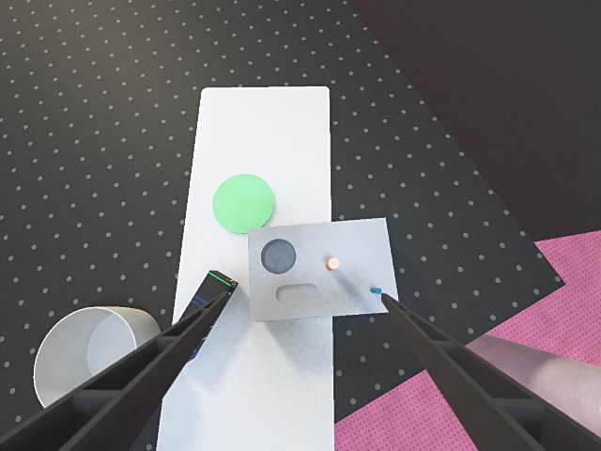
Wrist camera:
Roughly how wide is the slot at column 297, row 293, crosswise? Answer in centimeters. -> 2
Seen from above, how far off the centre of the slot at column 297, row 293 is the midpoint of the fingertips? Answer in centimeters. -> 1
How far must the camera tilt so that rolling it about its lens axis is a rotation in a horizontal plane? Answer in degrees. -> 13
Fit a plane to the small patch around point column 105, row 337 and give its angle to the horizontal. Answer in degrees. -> 0
